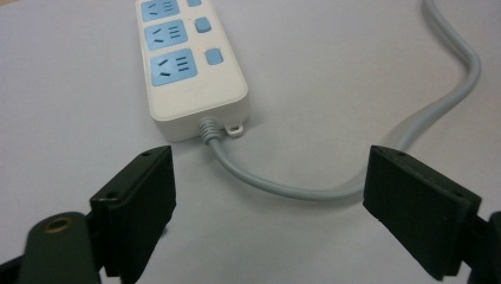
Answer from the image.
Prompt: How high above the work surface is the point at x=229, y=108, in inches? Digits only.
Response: 1

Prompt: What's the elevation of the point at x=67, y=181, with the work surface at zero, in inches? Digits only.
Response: 0

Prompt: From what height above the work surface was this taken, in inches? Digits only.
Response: 7

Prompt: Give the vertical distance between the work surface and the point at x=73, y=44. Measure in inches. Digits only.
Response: 0

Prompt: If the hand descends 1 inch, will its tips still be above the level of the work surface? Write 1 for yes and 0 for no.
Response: 1

